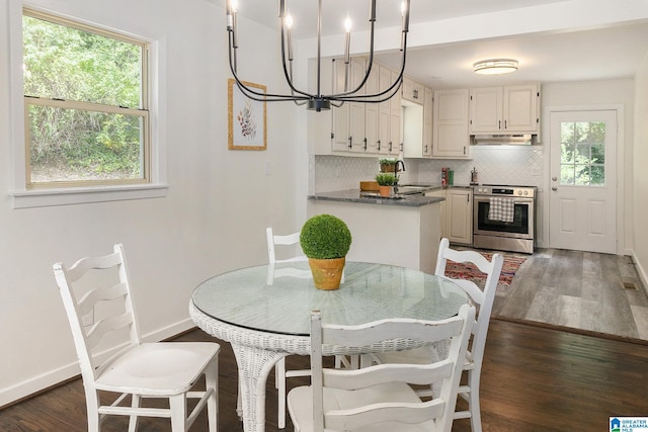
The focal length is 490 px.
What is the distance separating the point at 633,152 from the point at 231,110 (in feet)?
17.6

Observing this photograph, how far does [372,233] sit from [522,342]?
5.11 ft

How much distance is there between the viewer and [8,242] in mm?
2395

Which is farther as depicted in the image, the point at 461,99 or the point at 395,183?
the point at 461,99

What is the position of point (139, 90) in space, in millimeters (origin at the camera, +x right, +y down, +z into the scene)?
(-1180, -802, 3100)

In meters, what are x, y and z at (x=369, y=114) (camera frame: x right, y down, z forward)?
(0.48, -1.08, 5.19)

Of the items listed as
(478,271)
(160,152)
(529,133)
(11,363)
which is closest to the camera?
(11,363)

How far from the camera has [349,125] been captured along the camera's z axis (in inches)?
189

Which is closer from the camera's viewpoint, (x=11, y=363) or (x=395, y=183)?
(x=11, y=363)

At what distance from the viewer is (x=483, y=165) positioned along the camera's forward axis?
7.44m

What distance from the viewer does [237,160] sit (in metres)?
3.80

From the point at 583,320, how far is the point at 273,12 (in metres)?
3.39

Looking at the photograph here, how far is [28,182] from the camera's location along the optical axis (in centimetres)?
250

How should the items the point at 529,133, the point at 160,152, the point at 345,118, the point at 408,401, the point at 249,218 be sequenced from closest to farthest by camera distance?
the point at 408,401 → the point at 160,152 → the point at 249,218 → the point at 345,118 → the point at 529,133

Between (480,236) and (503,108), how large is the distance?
6.06 ft

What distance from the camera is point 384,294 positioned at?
1.93m

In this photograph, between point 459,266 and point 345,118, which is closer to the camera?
point 345,118

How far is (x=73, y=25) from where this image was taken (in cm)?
268

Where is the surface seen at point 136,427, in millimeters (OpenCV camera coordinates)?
(-776, 874, 2004)

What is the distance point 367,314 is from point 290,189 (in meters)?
2.87

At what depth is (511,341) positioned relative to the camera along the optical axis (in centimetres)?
336

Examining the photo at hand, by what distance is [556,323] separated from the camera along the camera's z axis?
374 centimetres

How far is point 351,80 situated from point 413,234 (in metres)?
1.68
